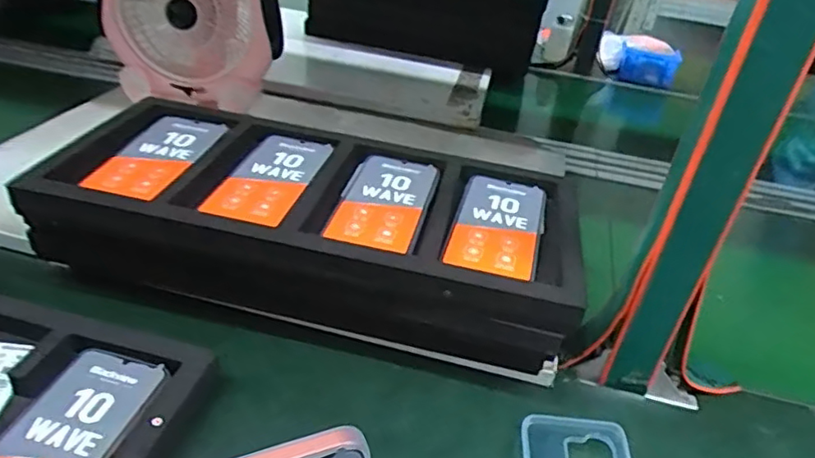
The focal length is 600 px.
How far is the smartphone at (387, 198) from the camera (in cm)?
57.2
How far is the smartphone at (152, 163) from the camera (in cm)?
59.0
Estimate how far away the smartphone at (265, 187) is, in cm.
58.3
